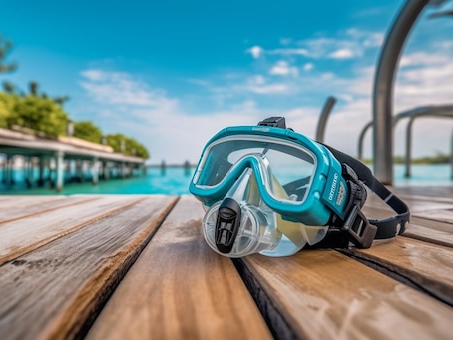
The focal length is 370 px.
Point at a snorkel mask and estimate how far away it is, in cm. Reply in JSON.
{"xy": [285, 193], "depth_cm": 43.0}
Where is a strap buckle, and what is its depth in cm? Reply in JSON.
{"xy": [359, 228], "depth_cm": 40.7}
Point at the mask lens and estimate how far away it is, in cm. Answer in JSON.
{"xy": [266, 149], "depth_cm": 43.7}
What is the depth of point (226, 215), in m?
0.360
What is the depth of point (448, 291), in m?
0.276
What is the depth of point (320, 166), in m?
0.378
